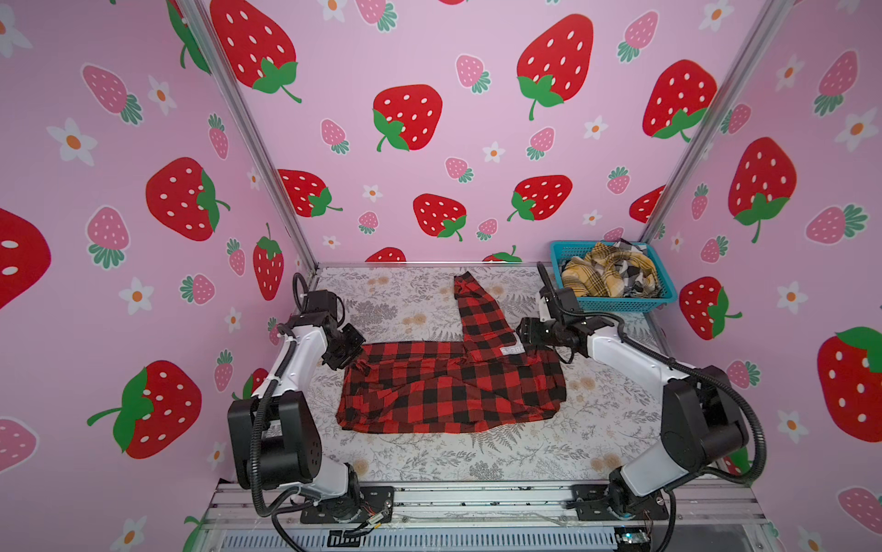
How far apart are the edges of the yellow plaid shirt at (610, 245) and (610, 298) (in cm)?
21.4
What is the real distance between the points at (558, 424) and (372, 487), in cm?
48.8
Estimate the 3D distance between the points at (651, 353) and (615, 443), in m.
0.409
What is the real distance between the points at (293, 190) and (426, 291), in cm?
51.9
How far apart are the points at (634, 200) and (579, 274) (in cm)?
30.1
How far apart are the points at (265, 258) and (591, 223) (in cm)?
104.0
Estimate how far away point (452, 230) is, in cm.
116.1
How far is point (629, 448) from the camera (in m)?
0.836
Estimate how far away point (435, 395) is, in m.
0.895
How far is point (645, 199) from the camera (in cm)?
108.0
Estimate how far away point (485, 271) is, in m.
1.224
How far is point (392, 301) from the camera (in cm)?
113.1
